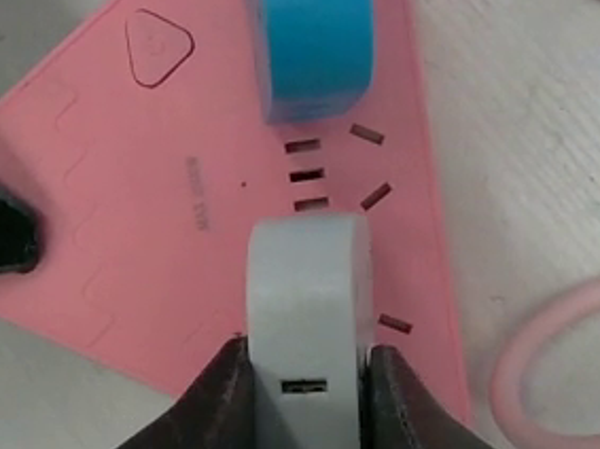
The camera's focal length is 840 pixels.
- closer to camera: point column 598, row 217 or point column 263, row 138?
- point column 263, row 138
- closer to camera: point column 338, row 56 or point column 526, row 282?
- point column 338, row 56
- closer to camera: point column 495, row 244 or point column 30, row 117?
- point column 30, row 117
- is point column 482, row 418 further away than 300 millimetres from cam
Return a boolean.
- false
